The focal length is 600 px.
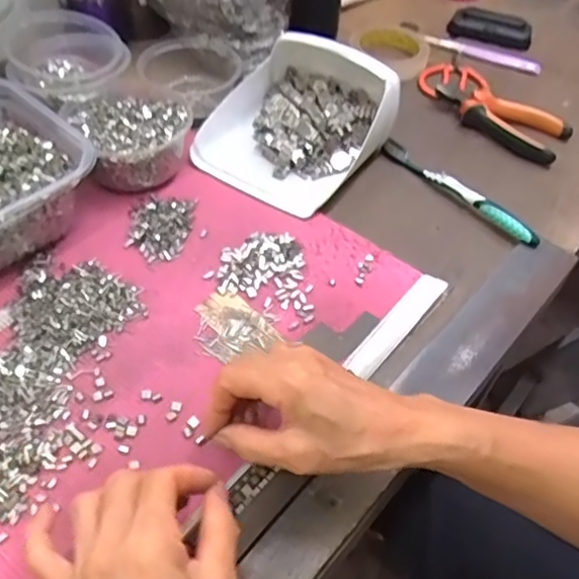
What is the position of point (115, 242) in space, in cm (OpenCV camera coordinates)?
(-14.8, -4.0, 51.0)

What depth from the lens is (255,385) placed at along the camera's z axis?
338mm

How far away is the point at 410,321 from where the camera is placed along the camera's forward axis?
1.559ft

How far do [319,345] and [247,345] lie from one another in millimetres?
55

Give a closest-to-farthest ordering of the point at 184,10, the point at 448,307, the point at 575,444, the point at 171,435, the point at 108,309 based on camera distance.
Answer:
the point at 575,444 < the point at 171,435 < the point at 108,309 < the point at 448,307 < the point at 184,10

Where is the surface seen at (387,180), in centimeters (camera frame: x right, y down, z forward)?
(9.9, -11.0, 60.3)

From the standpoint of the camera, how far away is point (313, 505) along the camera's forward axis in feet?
1.29

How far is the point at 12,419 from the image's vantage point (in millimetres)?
401

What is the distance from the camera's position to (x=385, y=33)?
75.4 cm

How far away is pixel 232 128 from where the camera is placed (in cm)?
61.2

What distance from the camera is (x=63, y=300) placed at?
1.511ft

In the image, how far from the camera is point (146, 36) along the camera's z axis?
744 millimetres

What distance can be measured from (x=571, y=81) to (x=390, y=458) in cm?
58.9

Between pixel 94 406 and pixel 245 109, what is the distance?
35.2 centimetres

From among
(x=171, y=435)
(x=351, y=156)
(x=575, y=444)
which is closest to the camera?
(x=575, y=444)

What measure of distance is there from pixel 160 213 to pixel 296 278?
0.14 m

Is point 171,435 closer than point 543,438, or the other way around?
point 543,438

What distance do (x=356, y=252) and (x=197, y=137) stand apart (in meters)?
0.20

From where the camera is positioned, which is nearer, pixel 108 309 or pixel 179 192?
pixel 108 309

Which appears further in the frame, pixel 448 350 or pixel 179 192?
pixel 179 192

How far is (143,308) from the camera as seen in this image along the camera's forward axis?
1.535ft

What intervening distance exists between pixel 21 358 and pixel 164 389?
10.6 cm

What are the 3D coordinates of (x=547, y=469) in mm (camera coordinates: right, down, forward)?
(146, 102, 338)
